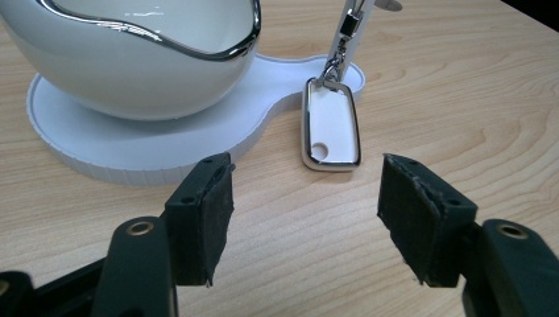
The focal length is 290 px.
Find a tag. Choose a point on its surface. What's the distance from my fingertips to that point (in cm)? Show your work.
Where the fingertips would meet: pixel (305, 175), depth ≈ 11.2 cm
Tag: pixel (331, 130), depth ≈ 20.1 cm
Forward = object depth − fingertip depth = 20.1 − 11.2 = 8.9 cm
Right of the fingertips ≈ 2.7 cm
Down from the fingertips ≈ -2.6 cm
Total distance = √(forward² + right² + down²) = √(8.9² + 2.7² + (-2.6)²) = 9.7 cm
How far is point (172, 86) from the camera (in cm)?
14.5
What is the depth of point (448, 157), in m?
0.230
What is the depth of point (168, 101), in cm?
15.3
